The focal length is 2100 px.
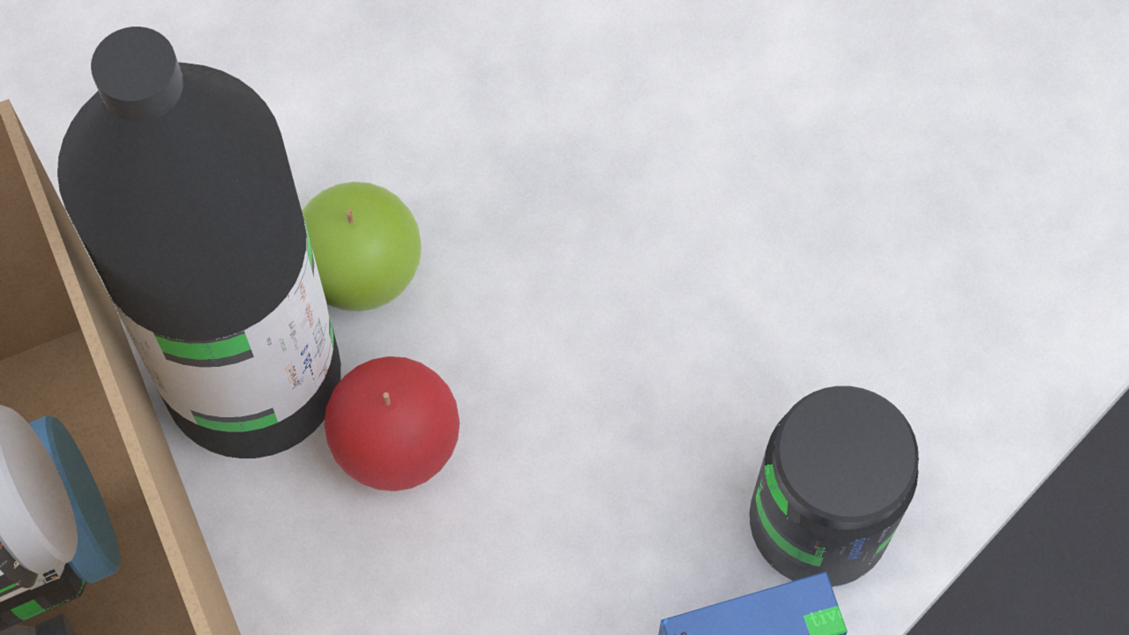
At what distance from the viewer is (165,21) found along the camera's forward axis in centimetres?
110.5

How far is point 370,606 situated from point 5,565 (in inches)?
8.91

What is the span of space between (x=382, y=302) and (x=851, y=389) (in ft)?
0.784

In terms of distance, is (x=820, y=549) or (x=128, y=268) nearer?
(x=128, y=268)

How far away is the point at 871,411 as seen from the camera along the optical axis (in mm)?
913

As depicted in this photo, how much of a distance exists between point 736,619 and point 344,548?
204 millimetres

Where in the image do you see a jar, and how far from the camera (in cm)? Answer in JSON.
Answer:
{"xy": [833, 484], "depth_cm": 90.0}

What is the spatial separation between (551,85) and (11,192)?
31.0cm

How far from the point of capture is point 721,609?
90.2 cm

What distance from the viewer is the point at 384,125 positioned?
1082 millimetres

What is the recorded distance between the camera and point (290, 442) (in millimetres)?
1010

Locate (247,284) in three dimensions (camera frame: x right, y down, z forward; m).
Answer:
(-0.126, -0.013, 0.838)

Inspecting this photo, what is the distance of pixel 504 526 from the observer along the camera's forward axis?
1.002 meters

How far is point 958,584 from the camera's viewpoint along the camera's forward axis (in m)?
1.796

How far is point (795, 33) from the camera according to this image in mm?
1104

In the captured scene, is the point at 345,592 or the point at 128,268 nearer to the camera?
the point at 128,268

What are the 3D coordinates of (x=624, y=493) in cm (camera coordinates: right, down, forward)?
(2.9, 8.4, 100.8)

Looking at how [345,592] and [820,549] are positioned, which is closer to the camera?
[820,549]
